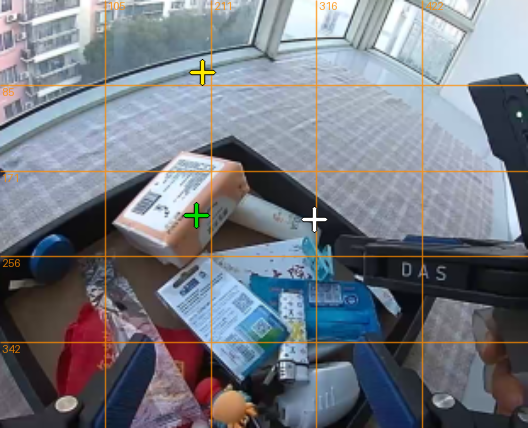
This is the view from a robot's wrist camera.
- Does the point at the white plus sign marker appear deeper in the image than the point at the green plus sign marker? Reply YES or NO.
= YES
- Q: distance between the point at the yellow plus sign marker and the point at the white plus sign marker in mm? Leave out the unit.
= 470
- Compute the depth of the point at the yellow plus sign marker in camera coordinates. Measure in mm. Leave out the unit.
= 653
